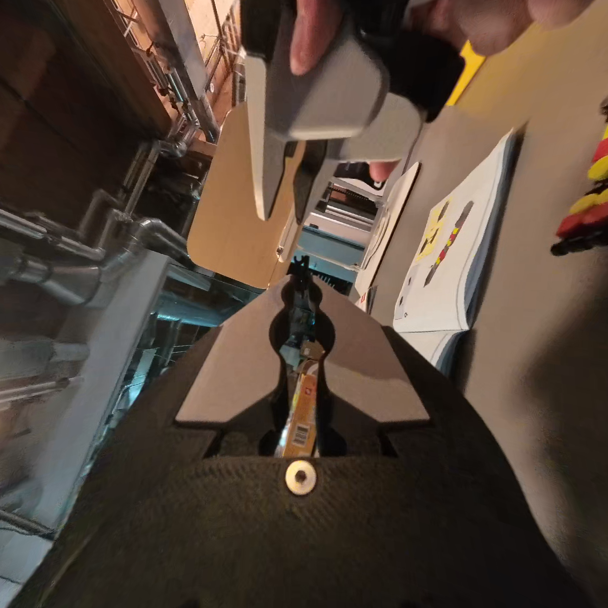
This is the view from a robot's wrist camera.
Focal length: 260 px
Please report the distance between the lens and the open instruction booklet near 460,237. (Unit: centimeters)
=> ~17.9 centimetres.
Which is further into the scene, pixel 126,125 or the grey table near 542,395?
=> Pixel 126,125.
Which would the camera see as farther away: pixel 227,124 or pixel 518,448?
=> Pixel 227,124.
Please determine whether pixel 535,379 is closer to the camera than pixel 570,139.
=> Yes.
Determine whether pixel 36,45 or pixel 84,409 is closer to the camera.
=> Pixel 36,45.
Estimate the real-world distance between pixel 570,139 and the grey table near 542,395. (Unit: centimeters)
=> ~12.2 centimetres.
